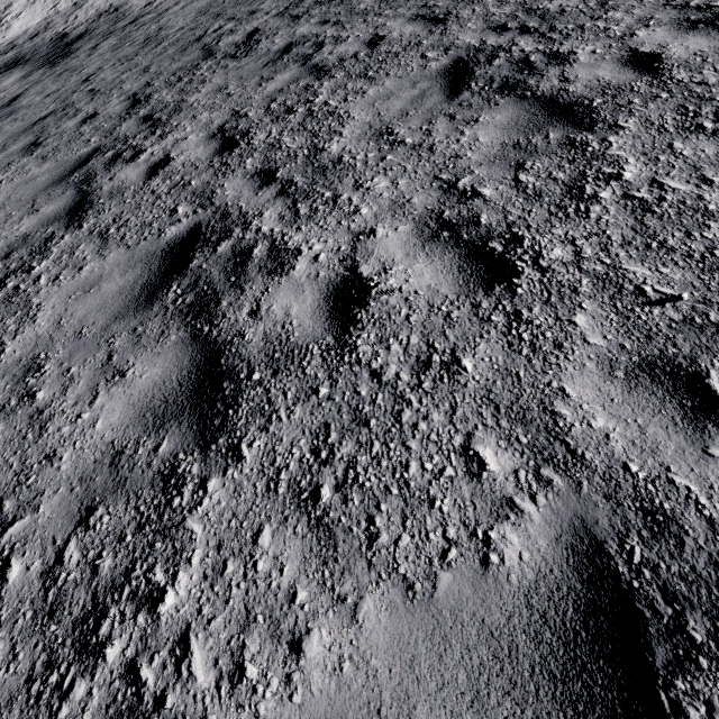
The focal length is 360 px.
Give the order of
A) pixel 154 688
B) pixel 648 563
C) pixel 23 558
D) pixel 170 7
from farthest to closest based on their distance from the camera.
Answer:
1. pixel 170 7
2. pixel 23 558
3. pixel 154 688
4. pixel 648 563

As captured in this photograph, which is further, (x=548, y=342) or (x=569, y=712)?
(x=548, y=342)

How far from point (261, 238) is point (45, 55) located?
1788 centimetres

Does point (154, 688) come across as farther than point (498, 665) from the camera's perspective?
Yes

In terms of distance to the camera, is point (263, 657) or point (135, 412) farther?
point (135, 412)

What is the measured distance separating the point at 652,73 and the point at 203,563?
5.60 metres

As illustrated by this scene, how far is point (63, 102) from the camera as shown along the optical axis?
27.9ft

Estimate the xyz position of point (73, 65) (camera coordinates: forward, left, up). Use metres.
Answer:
(11.04, 8.78, 9.02)

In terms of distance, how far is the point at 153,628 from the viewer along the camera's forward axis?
5.57 ft

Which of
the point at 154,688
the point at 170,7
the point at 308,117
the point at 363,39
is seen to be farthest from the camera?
the point at 170,7

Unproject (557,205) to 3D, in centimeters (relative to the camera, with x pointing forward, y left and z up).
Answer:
(277, -153, 119)

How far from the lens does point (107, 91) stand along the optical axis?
8.16m

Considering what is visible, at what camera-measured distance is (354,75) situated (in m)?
5.25

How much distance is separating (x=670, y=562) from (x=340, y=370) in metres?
1.78

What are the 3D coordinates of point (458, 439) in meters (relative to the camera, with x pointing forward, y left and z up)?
(1.90, -0.53, -0.42)

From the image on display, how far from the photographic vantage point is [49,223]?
15.3ft

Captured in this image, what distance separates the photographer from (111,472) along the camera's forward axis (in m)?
2.25

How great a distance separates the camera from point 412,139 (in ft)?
12.6

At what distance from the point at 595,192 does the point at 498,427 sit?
215cm

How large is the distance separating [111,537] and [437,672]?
1804 millimetres

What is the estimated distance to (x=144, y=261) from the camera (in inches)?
142

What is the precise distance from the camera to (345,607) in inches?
62.4

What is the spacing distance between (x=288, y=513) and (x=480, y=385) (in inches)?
49.5
